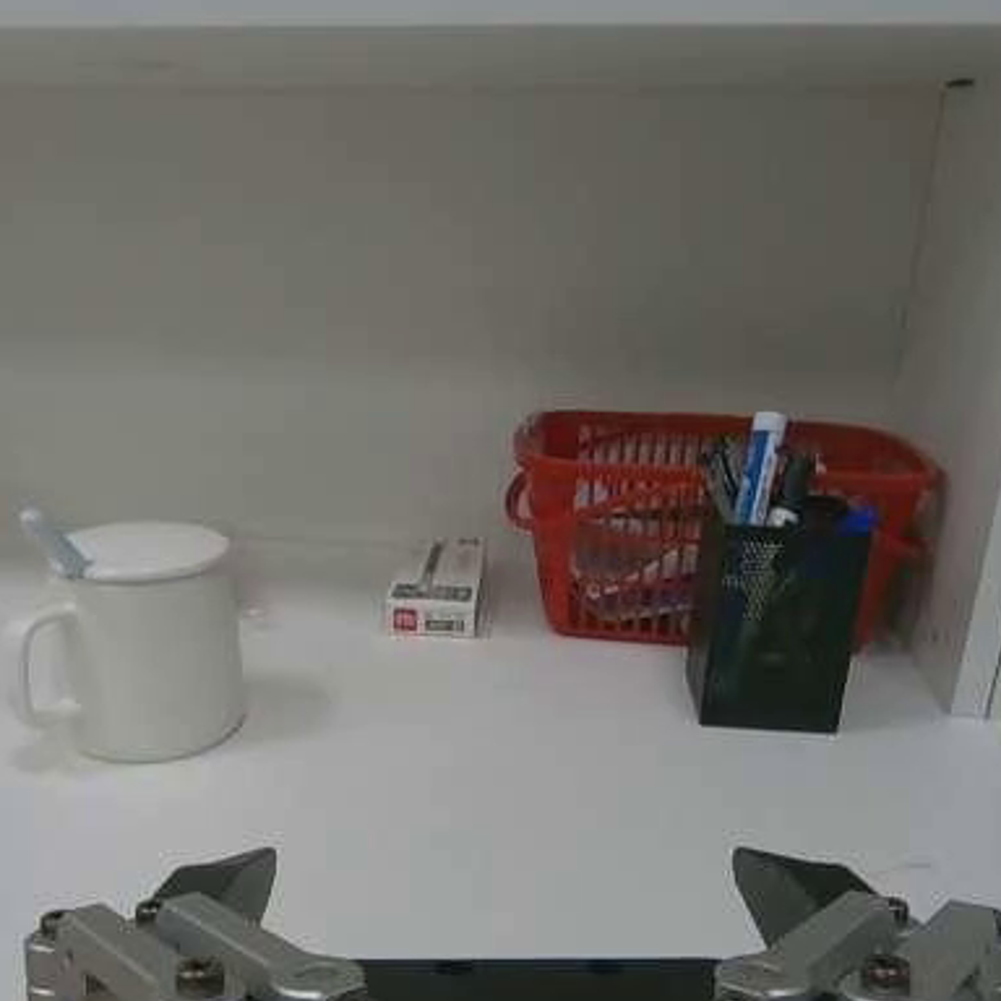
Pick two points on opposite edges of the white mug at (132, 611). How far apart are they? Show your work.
Actual span ≈ 11.6 cm
Opposite edges: (129, 762), (134, 523)
Apparent span = √((134 − 129)² + (762 − 523)²) = 239 px
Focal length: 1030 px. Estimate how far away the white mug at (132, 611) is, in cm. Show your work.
Depth = focal length × actual span ÷ apparent span = 1030 × 11.6 ÷ 239 = 50.0 cm
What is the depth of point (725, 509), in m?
0.533
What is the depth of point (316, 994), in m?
0.125
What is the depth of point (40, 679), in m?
0.574
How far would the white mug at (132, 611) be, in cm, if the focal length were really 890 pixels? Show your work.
Depth = focal length × actual span ÷ apparent span = 890 × 11.6 ÷ 239 = 43.2 cm
